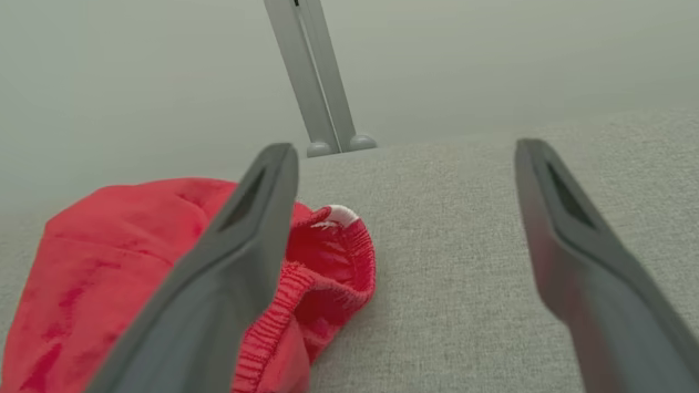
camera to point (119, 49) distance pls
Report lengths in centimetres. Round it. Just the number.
80
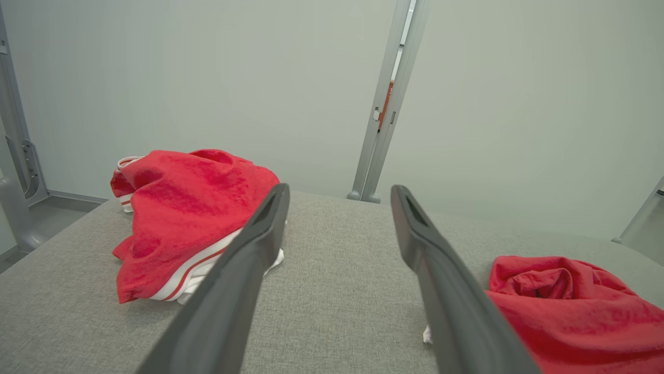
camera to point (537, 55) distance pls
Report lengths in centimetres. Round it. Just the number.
64
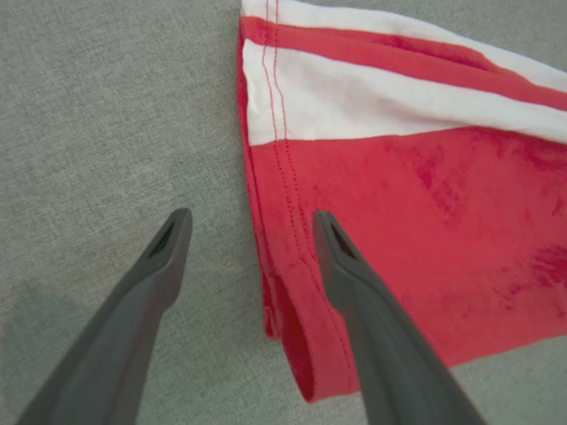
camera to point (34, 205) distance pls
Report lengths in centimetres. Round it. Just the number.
11
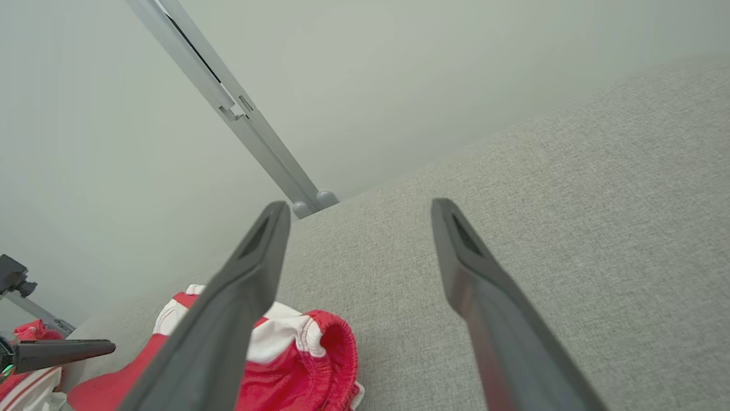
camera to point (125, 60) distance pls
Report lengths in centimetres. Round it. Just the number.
63
